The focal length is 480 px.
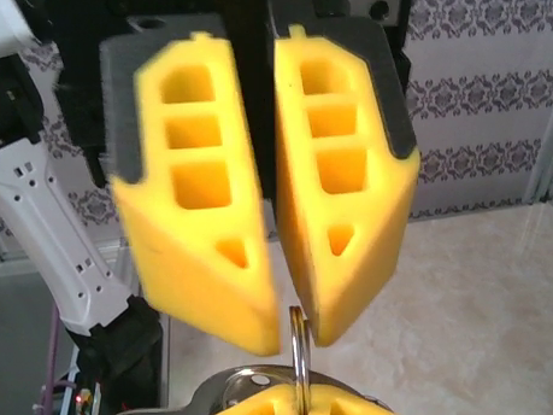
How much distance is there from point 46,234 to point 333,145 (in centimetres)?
41.9

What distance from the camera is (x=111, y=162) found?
87 mm

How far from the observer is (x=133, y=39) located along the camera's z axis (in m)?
0.10

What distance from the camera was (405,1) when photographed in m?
0.14

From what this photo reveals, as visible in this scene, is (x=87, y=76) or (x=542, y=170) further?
(x=542, y=170)

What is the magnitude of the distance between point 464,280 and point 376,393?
0.840ft

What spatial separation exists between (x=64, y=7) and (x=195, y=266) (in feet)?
0.24

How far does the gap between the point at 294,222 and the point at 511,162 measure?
924 millimetres

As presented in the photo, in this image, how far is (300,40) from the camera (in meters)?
0.10

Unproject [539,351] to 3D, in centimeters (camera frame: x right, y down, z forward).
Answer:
(35.1, 19.2, 60.3)

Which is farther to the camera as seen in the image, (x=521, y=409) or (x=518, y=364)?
(x=518, y=364)

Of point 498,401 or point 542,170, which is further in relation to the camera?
point 542,170

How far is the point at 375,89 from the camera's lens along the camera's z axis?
3.91 inches

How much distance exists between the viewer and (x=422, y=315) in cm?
66.8

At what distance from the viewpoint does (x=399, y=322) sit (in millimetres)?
658

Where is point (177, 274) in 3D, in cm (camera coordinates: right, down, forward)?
(-1.8, 1.2, 8.8)

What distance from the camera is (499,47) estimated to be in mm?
755
